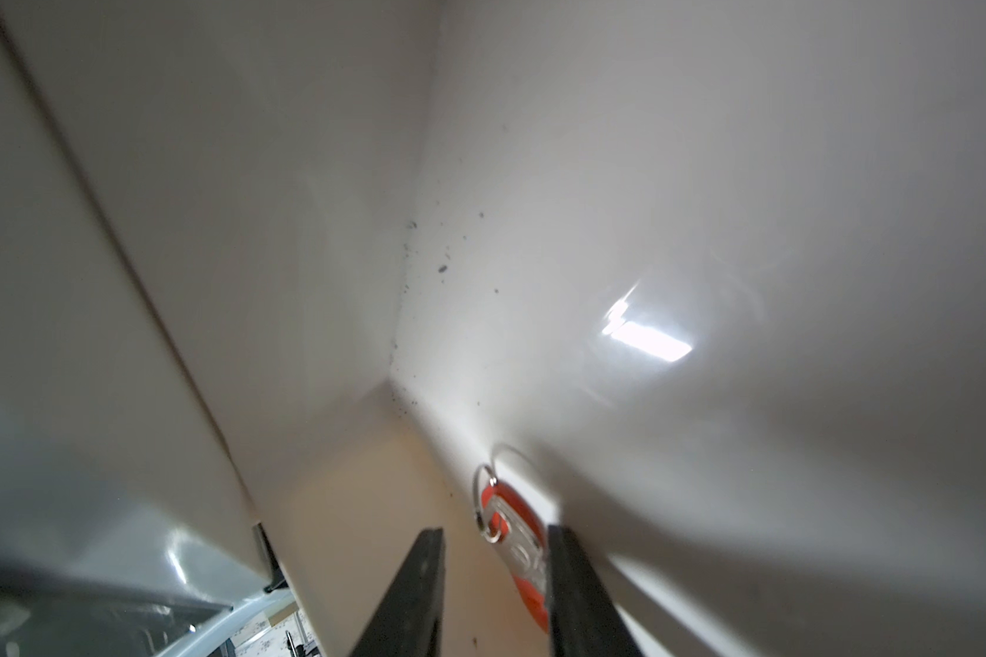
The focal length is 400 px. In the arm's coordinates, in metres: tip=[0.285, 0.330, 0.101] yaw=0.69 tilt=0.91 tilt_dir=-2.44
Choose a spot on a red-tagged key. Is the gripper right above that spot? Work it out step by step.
Red-tagged key: pixel (519, 549)
Going straight down, the gripper lands at: (530, 517)
Offset right in the picture ~ -0.004 m
Offset up in the picture ~ -0.015 m
Picture right, in the arm's axes = (cos(yaw), sin(yaw)) = (cos(0.69), sin(0.69)) = (0.771, 0.637)
Picture up, in the arm's axes = (-sin(yaw), cos(yaw)) = (-0.637, 0.771)
Move = offset right * picture right + offset up * picture up = -0.004 * (0.771, 0.637) + (-0.015) * (-0.637, 0.771) = (0.006, -0.014) m
Target = tip + move = (0.285, 0.330) + (0.006, -0.014) = (0.291, 0.316) m
Length of the move = sqrt(0.006**2 + (-0.014)**2) = 0.015 m
Lined up (within 0.02 m)? 0.015 < 0.02, so yes
